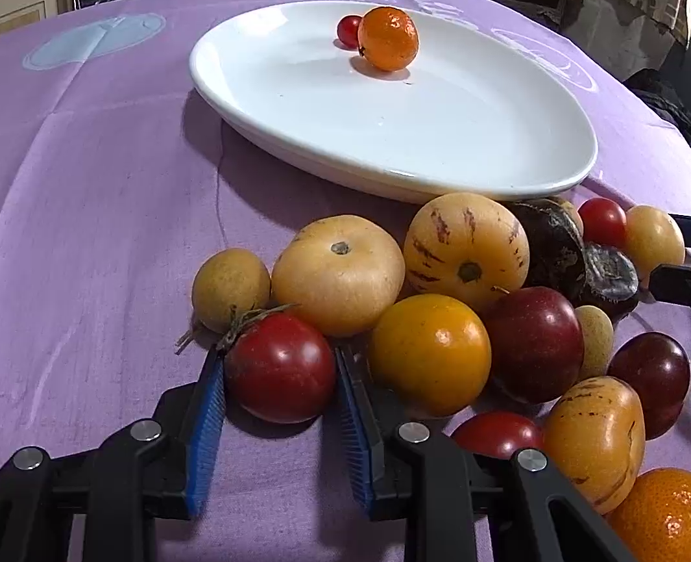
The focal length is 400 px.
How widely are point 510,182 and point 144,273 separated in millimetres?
184

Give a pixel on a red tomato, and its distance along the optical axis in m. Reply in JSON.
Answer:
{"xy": [279, 367], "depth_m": 0.104}

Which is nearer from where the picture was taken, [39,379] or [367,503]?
[367,503]

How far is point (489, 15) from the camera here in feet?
1.620

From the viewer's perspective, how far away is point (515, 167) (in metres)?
0.209

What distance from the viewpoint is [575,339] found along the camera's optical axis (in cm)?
11.4

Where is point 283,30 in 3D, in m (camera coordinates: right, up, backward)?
(-0.042, 0.195, -0.264)

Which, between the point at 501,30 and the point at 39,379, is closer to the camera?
the point at 39,379

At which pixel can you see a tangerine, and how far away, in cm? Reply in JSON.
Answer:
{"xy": [388, 38], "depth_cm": 23.4}

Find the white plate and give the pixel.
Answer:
(267,124)

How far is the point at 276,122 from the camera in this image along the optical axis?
0.202 meters

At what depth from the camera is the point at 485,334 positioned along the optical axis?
0.113m

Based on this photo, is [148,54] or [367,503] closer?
[367,503]

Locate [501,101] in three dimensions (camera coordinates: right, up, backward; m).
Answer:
(0.122, 0.131, -0.264)

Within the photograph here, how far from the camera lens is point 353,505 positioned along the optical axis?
0.109 metres

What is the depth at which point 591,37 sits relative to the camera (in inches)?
48.78

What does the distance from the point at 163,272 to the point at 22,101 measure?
243mm

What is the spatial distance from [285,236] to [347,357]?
70 millimetres

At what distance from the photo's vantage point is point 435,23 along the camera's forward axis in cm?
29.2

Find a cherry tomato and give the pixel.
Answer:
(350,29)

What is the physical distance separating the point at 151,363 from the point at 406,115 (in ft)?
0.642
